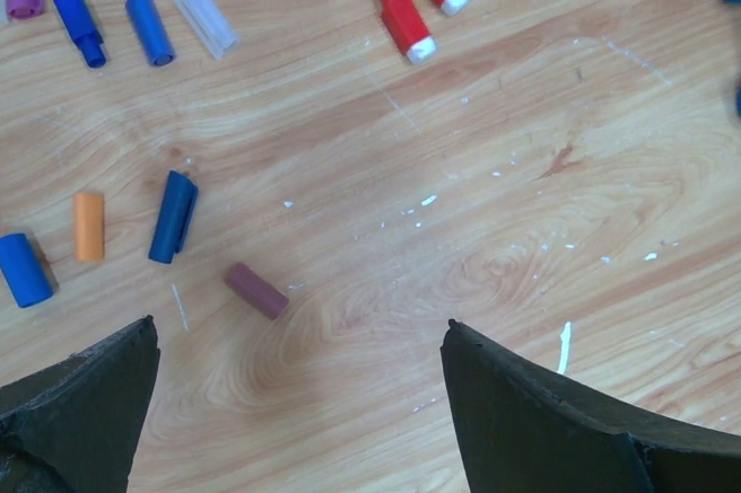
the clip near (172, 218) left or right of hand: left
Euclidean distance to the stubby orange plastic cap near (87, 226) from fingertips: 124 millimetres
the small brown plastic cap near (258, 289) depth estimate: 229 millimetres
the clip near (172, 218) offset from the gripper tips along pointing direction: 78 millimetres
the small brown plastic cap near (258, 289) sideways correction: left 21 millimetres
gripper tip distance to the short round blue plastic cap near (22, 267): 139 millimetres
